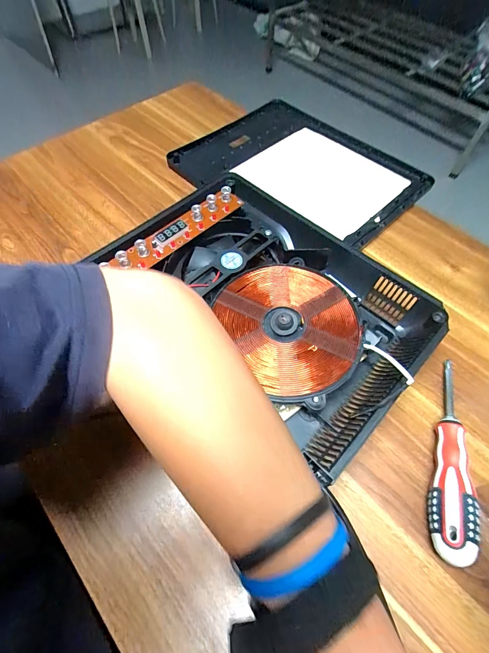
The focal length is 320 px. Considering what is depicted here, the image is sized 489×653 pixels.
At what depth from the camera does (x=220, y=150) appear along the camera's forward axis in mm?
545

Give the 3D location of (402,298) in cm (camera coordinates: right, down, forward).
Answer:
(17.8, -3.2, 36.3)

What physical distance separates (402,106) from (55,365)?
8.189 feet

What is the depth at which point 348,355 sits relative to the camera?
31.0cm

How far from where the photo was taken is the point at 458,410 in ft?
1.091

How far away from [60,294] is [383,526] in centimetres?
31.1

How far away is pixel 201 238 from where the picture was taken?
1.311 feet

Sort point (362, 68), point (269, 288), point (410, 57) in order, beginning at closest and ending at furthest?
1. point (269, 288)
2. point (410, 57)
3. point (362, 68)

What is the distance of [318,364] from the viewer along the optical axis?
1.004 feet

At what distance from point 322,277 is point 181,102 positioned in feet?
1.799

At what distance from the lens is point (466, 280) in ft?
1.382

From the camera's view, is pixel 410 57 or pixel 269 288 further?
pixel 410 57

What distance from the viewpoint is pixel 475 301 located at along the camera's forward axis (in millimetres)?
405

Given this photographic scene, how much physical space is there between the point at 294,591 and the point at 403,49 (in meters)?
2.412

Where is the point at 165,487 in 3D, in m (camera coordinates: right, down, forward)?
(-0.072, 0.146, 0.293)

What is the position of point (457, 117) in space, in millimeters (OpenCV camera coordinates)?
(1124, -1103, 1698)

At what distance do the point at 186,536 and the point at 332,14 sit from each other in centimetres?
257.0

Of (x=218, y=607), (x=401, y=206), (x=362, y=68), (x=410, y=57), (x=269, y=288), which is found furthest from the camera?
(x=362, y=68)

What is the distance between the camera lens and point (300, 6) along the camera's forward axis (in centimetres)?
191.3

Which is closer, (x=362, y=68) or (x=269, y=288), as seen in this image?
(x=269, y=288)

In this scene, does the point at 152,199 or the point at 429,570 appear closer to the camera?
the point at 429,570

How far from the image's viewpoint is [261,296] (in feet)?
1.126

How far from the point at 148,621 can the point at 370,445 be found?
0.237 meters
